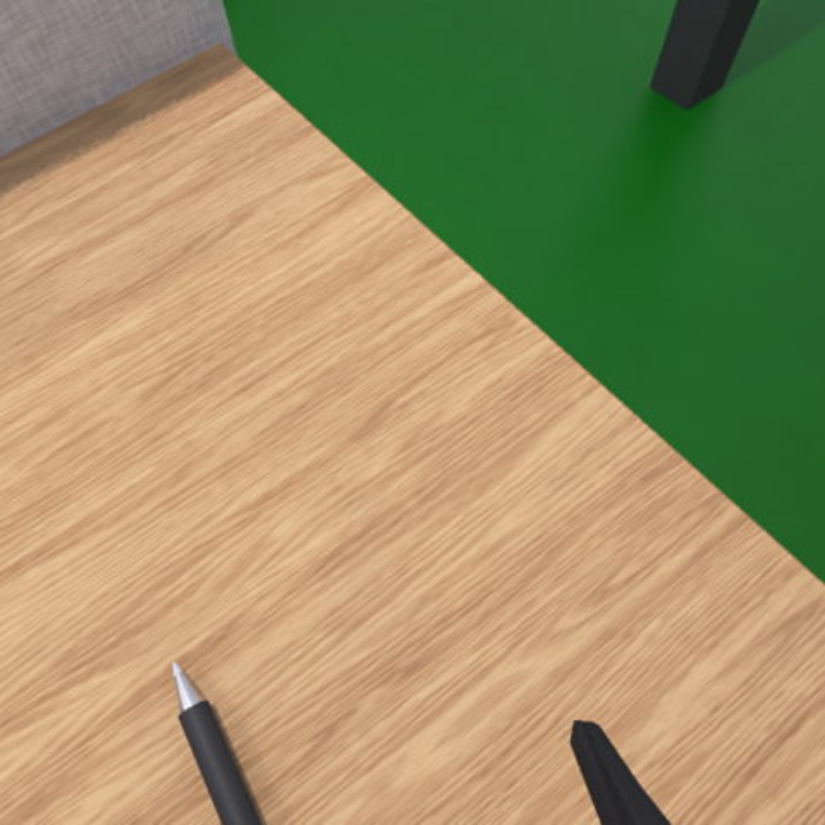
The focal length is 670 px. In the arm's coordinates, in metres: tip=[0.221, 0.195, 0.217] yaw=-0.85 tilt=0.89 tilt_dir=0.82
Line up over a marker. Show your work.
Marker: pixel (213, 755)
Spot straight below the gripper: (374, 759)
Gap right in the picture ≈ -0.070 m
Gap up in the picture ≈ 0.003 m
Picture right, in the arm's axes = (cos(yaw), sin(yaw)) = (cos(-0.85), sin(-0.85)) = (0.660, -0.751)
Picture up, in the arm's axes = (-sin(yaw), cos(yaw)) = (0.751, 0.660)
Move = gap right * picture right + gap up * picture up = -0.070 * (0.660, -0.751) + 0.003 * (0.751, 0.660) = (-0.044, 0.055) m
Goal = tip + move = (0.221, 0.195) + (-0.044, 0.055) = (0.177, 0.250) m
Distance to move = sqrt((-0.044)^2 + 0.055^2) = 0.070 m
Lined up before the move (within 0.02 m)? 0.070 >= 0.02, so no
